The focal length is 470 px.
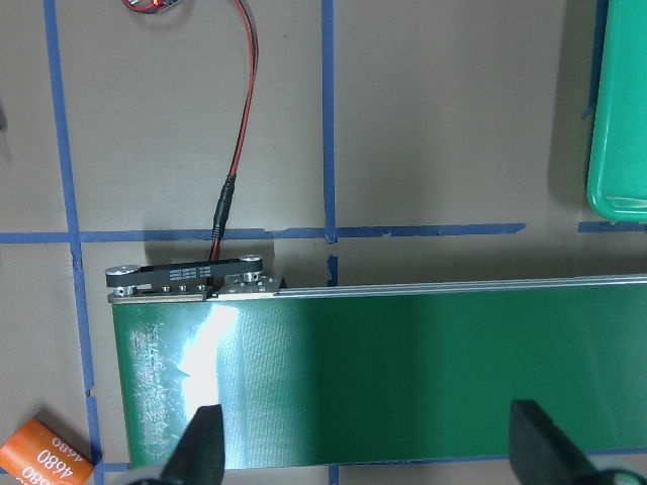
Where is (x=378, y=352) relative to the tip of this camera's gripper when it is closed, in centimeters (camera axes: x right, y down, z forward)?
(3.1, 3.1, 22.6)

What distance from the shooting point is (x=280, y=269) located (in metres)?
0.447

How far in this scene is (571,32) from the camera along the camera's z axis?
417 mm

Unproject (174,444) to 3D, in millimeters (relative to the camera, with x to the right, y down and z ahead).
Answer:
(-129, 170, 398)

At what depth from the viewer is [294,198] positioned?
0.436 metres

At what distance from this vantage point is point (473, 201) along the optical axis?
0.441 metres

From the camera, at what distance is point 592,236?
45.0 centimetres

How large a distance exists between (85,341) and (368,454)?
28.8cm

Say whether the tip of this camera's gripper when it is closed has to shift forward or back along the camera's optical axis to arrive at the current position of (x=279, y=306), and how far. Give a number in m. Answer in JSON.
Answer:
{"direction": "forward", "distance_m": 0.218}

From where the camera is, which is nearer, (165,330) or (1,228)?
(165,330)

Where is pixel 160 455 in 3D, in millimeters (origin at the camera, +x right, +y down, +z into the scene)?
(-142, 180, 399)

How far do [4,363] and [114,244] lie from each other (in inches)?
6.56

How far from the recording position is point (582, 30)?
417 mm

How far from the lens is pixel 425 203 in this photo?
440mm

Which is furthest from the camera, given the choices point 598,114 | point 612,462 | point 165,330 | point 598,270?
point 612,462

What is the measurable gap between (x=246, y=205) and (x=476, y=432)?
0.936 ft

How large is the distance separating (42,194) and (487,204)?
412 millimetres

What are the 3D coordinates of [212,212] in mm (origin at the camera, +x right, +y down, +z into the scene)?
(-106, -30, 436)

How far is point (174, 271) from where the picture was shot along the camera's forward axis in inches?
15.08

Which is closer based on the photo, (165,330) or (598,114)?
(165,330)

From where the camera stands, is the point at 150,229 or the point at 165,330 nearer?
the point at 165,330

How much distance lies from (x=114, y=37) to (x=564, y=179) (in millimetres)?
426

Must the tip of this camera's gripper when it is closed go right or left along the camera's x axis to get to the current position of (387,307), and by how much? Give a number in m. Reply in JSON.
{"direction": "right", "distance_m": 0.037}

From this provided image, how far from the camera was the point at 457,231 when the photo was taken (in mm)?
446

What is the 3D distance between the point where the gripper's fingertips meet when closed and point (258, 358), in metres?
0.239

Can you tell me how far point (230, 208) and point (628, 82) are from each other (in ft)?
1.249

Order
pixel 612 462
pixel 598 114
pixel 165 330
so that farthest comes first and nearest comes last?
pixel 612 462 → pixel 598 114 → pixel 165 330
